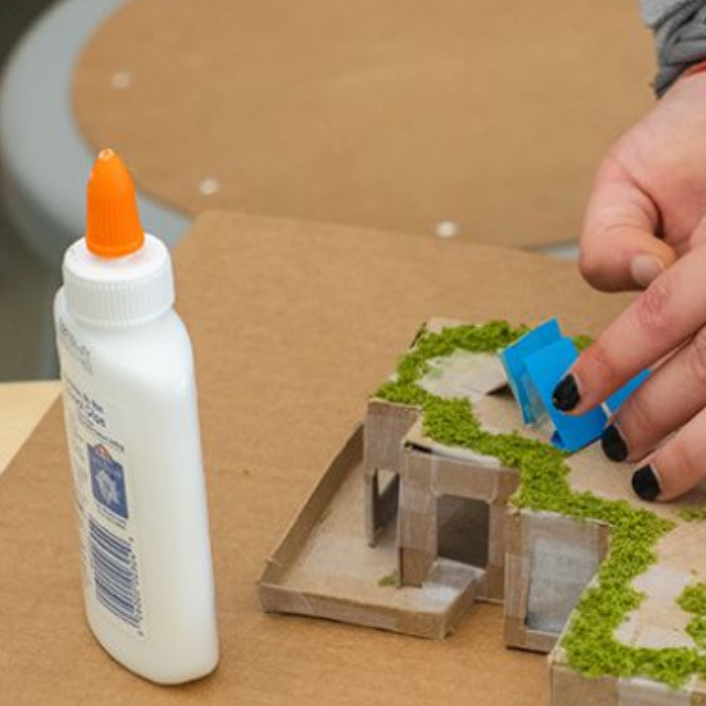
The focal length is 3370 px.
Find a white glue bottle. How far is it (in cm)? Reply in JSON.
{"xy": [133, 442], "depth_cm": 92.3}
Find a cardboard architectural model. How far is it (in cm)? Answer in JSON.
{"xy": [678, 601], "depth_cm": 93.8}
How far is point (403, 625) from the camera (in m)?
1.006
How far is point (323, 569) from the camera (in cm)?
102.3
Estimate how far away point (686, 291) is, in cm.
99.8
